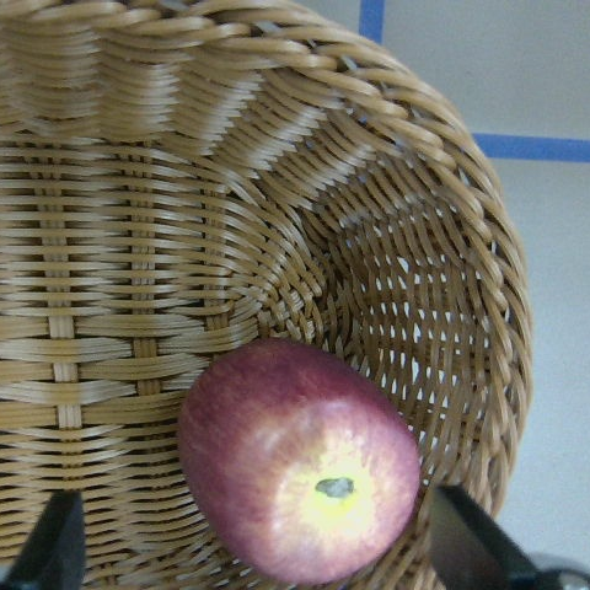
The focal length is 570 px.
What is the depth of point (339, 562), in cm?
17.6
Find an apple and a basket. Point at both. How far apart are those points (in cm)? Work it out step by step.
Apple: at (300, 457), depth ≈ 16.6 cm
Basket: at (79, 197), depth ≈ 20.2 cm
Offset in the image plane ≈ 10.9 cm
Depth offset = 20.2 − 16.6 = 3.6 cm
Straight-line distance = √(offset in the image plane² + depth offset²) = √(10.9² + 3.6²) = 11.5 cm
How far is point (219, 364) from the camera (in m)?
0.196
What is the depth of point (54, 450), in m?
0.214
